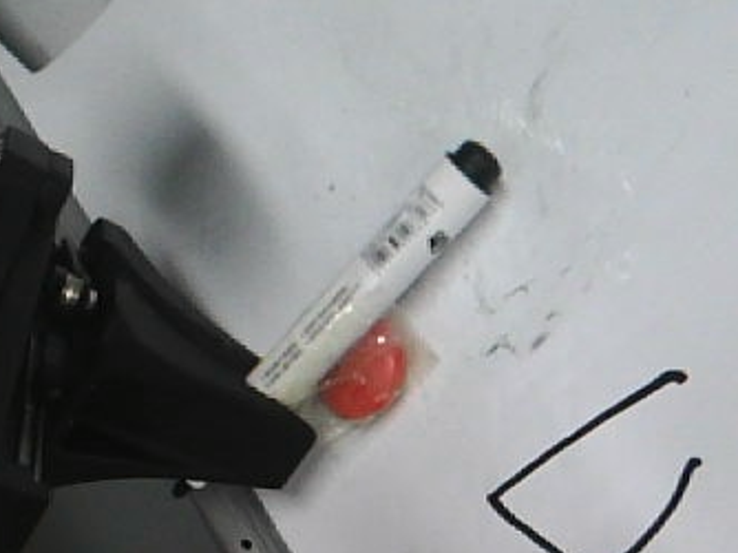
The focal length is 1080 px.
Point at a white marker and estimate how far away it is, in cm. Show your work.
Pixel: (454, 193)
Edges: (266, 394), (491, 154)
Size in pixels = √((491 - 266)² + (394 - 154)²) = 329 px
Physical size ≈ 8.8 cm
Distance = focal length × physical size / size in pixels = 1080 × 8.8 / 329 = 28.9 cm
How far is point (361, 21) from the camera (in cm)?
32.2
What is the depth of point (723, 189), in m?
0.250
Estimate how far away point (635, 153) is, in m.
0.264
